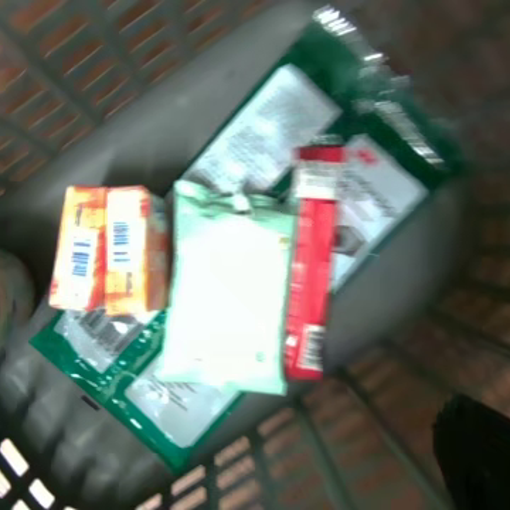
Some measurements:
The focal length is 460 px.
the printed barcode near <312, 353> sideways correction ... 2.6 inches right
